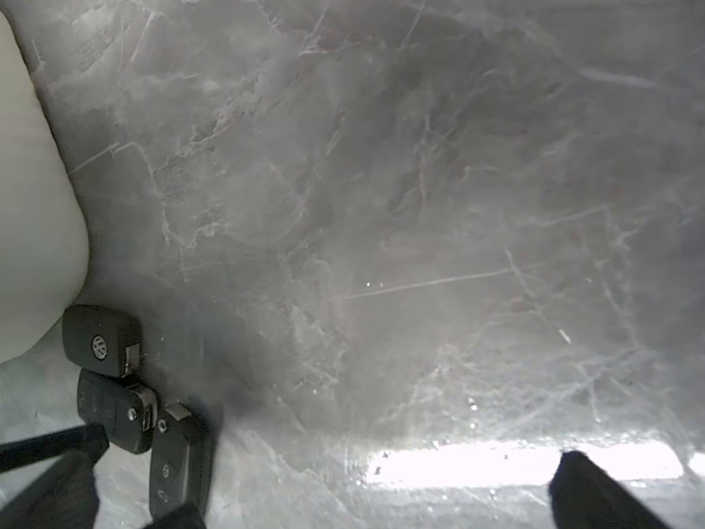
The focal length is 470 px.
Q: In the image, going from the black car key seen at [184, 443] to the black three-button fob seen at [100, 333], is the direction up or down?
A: up
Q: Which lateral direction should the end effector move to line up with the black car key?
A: left
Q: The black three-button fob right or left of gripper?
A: left
